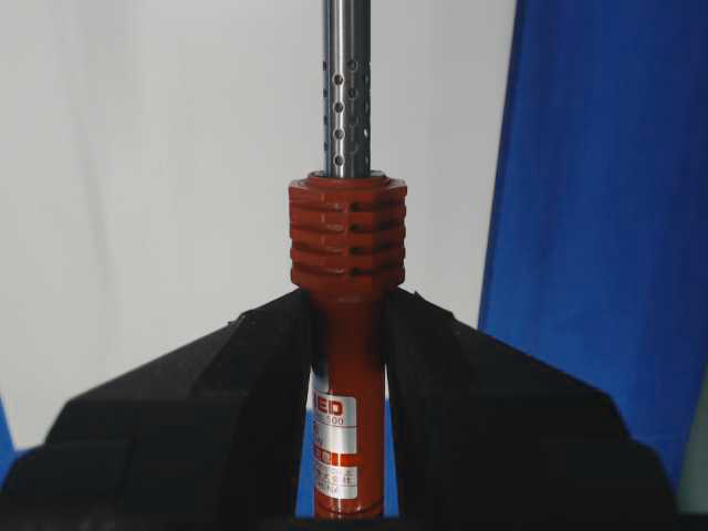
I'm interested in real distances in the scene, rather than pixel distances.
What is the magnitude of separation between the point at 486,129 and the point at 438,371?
23.7cm

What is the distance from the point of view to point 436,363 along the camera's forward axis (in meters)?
0.098

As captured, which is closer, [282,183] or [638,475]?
[638,475]

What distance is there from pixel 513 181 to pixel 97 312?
7.61 inches

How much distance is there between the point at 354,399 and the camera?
0.505 feet

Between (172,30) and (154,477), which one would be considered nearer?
(154,477)

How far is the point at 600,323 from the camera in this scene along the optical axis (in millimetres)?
383

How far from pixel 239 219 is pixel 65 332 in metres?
0.089

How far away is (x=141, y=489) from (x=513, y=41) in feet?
0.897

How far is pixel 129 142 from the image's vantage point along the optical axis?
278 millimetres

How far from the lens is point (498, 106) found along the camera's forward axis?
0.310 meters

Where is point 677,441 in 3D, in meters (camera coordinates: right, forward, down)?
(0.201, 0.439, 0.102)

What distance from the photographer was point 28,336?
0.304m

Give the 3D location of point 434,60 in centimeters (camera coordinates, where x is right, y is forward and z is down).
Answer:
(3.5, 29.4, -8.8)

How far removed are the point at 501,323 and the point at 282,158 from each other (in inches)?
5.71

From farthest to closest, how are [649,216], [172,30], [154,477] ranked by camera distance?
1. [649,216]
2. [172,30]
3. [154,477]

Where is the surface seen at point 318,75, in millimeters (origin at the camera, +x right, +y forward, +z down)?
(-12, 285, -79)

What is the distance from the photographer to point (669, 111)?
1.092 feet

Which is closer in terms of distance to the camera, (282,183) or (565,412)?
(565,412)

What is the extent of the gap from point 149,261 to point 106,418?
0.234m

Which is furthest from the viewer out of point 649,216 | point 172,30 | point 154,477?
point 649,216

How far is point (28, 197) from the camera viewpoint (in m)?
0.278

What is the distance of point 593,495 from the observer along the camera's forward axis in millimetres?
71
